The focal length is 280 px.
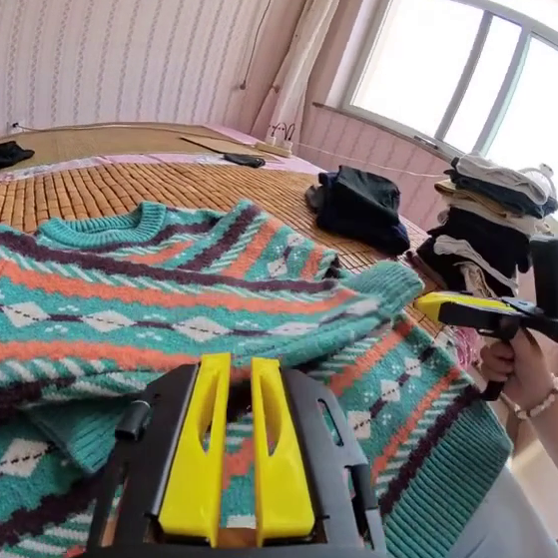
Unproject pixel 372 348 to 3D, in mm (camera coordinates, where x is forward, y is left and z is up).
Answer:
(344, -122, -84)

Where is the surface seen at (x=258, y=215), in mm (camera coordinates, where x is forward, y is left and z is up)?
(486, 34, 110)

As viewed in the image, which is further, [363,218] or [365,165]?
[365,165]

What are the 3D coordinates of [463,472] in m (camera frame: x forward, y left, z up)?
(0.230, -0.221, -0.199)

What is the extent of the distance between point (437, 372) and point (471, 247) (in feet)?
1.470

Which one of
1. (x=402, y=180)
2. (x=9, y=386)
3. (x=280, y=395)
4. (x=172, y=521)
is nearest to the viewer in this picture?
(x=172, y=521)

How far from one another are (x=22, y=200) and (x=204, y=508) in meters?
0.706

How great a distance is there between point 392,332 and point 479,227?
482 mm

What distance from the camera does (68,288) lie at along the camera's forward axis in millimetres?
223

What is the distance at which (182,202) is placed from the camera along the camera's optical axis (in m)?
0.586

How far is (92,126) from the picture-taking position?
1.291m

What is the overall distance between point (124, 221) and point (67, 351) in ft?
1.116

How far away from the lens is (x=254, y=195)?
0.759 meters

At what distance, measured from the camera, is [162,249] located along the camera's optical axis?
395 mm

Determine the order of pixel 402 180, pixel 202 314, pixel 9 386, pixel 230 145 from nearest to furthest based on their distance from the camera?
pixel 9 386
pixel 202 314
pixel 230 145
pixel 402 180

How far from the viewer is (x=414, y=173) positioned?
1662 millimetres

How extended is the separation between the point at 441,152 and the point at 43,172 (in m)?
1.990

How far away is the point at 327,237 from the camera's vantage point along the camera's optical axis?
26.27 inches

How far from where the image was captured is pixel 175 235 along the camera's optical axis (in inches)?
16.95

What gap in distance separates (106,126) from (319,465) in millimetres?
1825

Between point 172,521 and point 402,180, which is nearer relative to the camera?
point 172,521

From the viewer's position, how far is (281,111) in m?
1.948

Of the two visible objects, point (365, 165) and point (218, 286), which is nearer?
point (218, 286)
